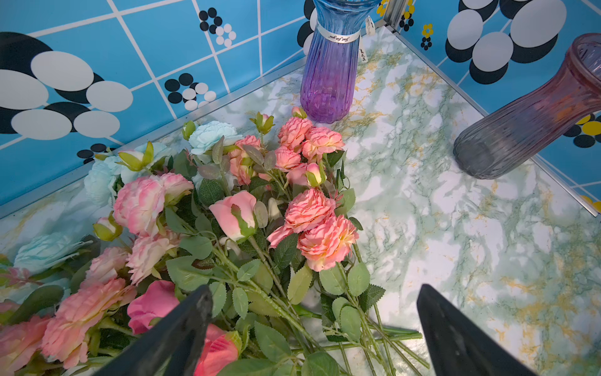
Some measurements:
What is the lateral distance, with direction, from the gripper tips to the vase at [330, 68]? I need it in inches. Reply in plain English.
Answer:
Seen from the wrist camera, the vase at [330, 68] is offset from the fingertips by 1.2 in to the right.
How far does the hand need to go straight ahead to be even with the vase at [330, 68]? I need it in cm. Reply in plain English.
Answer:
Looking down the gripper's axis, the fingertips are behind the vase at [330, 68] by 30.3 cm.
